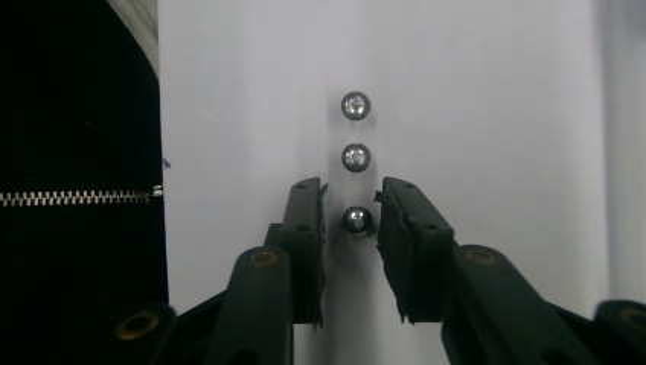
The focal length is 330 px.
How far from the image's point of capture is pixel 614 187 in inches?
4.44

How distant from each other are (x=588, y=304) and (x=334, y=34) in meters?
0.13

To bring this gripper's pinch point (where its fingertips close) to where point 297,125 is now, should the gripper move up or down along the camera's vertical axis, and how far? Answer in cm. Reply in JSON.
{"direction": "up", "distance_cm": 2.7}

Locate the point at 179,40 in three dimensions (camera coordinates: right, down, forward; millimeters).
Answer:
(-51, -51, 118)

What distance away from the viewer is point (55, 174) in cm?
13.8

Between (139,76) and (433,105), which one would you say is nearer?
(433,105)

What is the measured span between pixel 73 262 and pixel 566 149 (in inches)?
7.77

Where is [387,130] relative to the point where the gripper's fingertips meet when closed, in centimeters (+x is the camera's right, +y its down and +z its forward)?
(1.4, -2.5, 0.3)

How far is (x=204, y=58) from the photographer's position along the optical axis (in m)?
0.12

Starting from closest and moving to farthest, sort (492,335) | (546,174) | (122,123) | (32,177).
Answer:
(492,335)
(546,174)
(32,177)
(122,123)

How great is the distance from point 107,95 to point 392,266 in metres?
0.16

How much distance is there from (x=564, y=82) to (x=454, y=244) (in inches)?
3.30

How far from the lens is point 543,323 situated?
50 mm

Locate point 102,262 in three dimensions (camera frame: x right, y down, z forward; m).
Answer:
(-0.097, 0.035, 0.145)

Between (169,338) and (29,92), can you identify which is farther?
(29,92)

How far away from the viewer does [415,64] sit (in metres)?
0.12

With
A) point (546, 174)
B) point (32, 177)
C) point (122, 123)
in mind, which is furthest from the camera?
point (122, 123)

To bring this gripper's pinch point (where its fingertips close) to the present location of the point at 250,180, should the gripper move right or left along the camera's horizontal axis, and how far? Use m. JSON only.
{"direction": "left", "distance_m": 0.034}

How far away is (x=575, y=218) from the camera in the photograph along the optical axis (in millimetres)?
114

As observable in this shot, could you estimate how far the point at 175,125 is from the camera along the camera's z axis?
11.9 cm

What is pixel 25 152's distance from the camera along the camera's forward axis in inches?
5.28

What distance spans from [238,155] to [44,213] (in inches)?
3.52

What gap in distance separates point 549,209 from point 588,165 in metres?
0.02

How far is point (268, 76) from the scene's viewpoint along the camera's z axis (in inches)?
4.60

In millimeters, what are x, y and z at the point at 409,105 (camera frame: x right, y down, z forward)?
(30, -27, 115)

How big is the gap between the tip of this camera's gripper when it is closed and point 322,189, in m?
0.01
